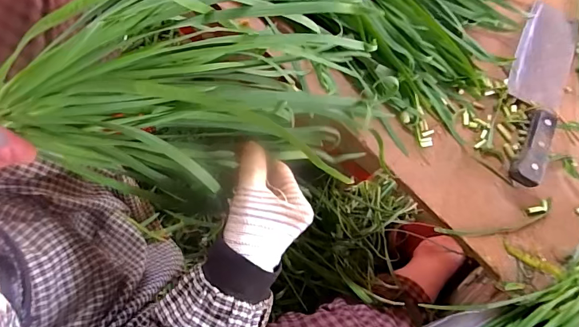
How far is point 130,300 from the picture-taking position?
0.406 metres

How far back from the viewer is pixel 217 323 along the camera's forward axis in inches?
12.11

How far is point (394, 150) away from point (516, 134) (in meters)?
0.160

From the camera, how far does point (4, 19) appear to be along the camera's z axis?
356mm

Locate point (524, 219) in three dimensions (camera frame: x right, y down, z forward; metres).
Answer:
(0.265, 0.064, 0.470)

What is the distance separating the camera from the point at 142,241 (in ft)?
1.579

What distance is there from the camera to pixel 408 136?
471 millimetres

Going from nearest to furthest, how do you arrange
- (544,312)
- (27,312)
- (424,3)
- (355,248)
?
1. (27,312)
2. (544,312)
3. (424,3)
4. (355,248)

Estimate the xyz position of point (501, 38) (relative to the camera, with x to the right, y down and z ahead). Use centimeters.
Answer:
(27.7, -16.5, 54.2)

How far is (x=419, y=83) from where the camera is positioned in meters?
0.483

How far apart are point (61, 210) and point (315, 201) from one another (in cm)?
46.9

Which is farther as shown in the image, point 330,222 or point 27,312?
point 330,222

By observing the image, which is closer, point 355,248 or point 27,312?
point 27,312

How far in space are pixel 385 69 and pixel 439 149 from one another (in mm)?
114

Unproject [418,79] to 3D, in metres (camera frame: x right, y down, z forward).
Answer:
(0.153, -0.100, 0.484)

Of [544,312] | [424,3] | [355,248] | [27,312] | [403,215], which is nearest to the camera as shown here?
[27,312]

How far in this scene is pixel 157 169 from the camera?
35.2 cm

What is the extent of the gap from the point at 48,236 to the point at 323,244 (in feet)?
1.539

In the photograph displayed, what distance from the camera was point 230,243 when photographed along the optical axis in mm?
319

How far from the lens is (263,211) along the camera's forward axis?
32.5cm

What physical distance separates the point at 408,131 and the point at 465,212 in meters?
0.110

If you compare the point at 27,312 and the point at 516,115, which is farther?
the point at 516,115

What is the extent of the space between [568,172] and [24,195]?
612 mm
